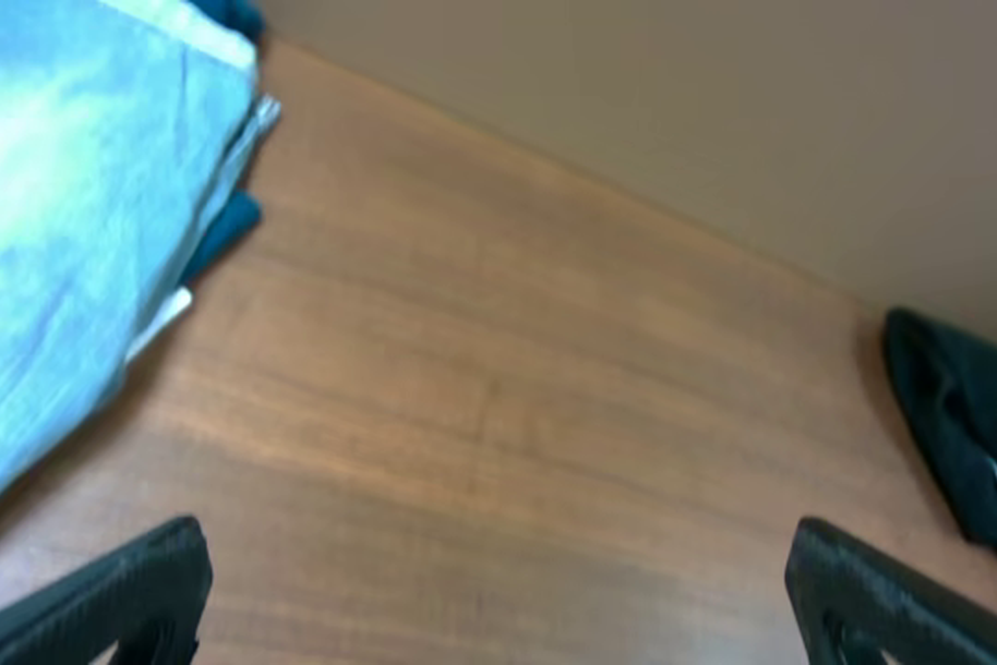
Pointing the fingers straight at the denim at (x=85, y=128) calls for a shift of 0.250m to the left and 0.027m up.
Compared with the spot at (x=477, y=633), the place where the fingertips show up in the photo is higher.
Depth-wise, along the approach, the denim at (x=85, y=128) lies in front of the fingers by 0.300m.
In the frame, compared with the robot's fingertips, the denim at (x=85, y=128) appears higher.
